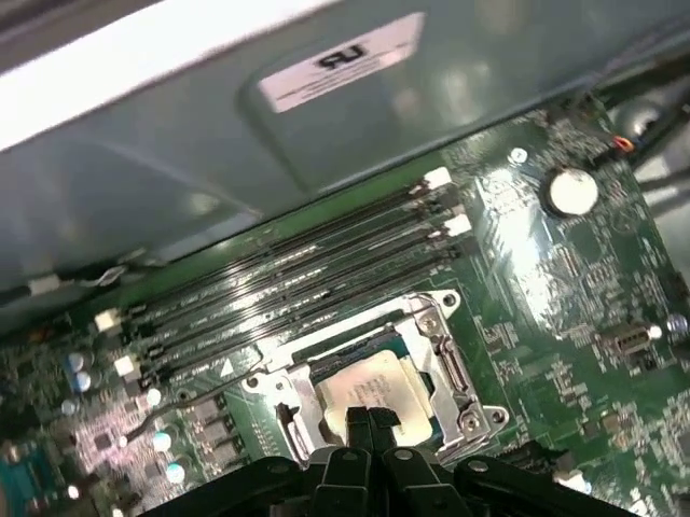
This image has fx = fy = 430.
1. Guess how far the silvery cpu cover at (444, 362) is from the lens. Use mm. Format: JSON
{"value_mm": 183}
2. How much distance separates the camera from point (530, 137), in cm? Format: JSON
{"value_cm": 18.7}
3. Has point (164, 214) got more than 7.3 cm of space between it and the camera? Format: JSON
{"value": true}
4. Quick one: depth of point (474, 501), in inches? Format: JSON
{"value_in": 4.1}
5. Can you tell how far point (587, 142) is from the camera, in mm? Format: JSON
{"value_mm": 186}
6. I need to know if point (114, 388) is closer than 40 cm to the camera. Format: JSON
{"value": true}
